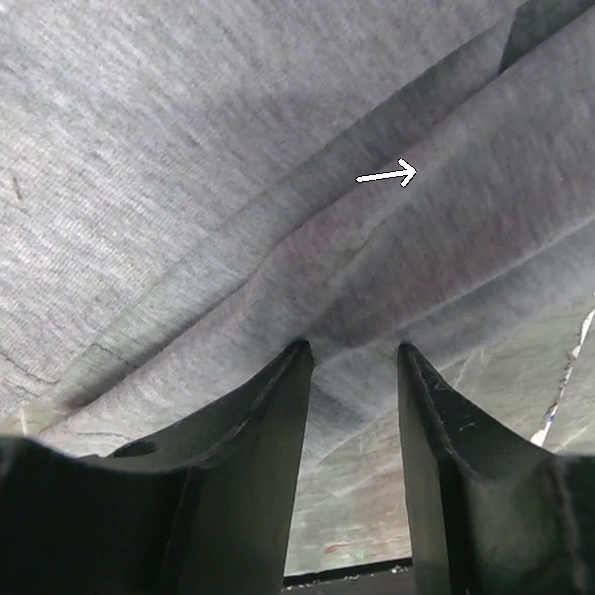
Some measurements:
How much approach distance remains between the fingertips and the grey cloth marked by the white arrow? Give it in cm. 1.0
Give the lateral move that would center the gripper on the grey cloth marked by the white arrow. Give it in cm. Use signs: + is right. +1.5
